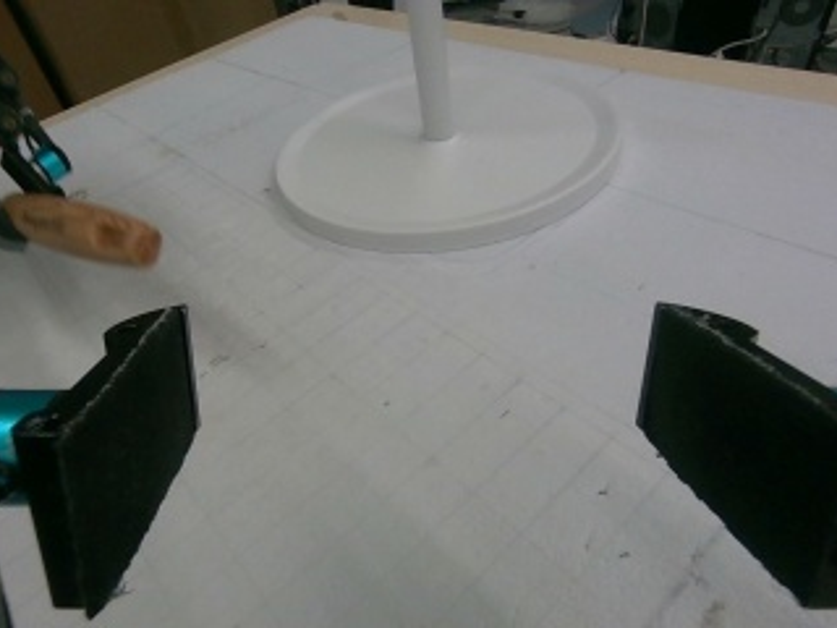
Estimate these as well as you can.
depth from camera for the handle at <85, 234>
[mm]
228 mm

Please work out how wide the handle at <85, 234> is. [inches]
0.8 in

